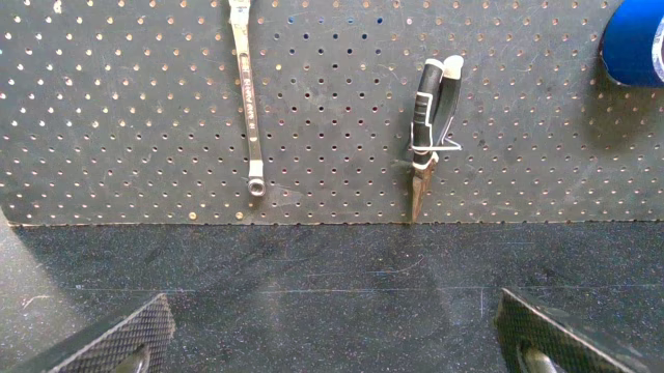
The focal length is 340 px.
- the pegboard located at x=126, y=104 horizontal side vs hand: Left
